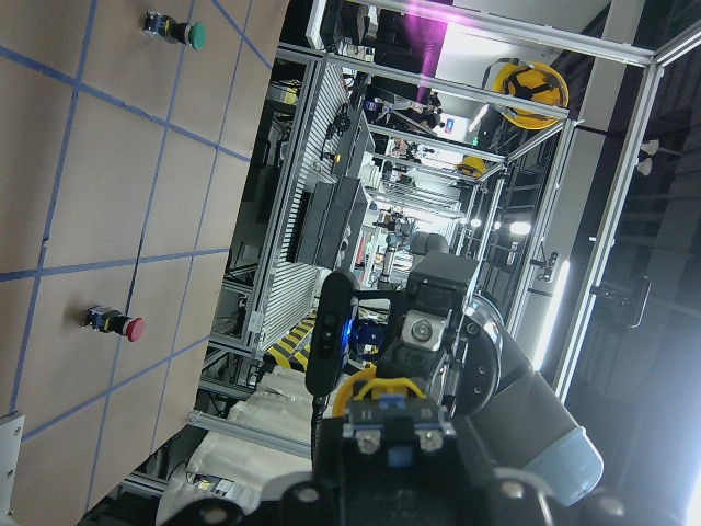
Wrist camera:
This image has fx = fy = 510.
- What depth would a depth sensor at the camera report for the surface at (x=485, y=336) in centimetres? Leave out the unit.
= 29.6
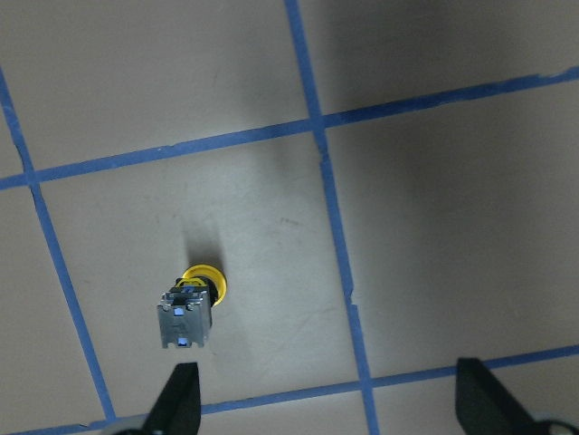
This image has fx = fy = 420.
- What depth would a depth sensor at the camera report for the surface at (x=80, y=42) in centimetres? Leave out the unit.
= 32.3
